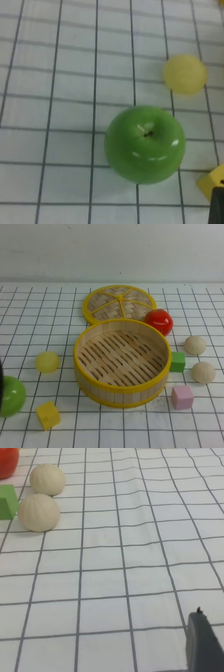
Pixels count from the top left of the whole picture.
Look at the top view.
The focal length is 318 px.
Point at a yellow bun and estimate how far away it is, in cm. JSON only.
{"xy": [185, 73], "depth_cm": 38.0}
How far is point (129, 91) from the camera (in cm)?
38.7
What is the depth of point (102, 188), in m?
0.326
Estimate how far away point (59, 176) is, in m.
0.322
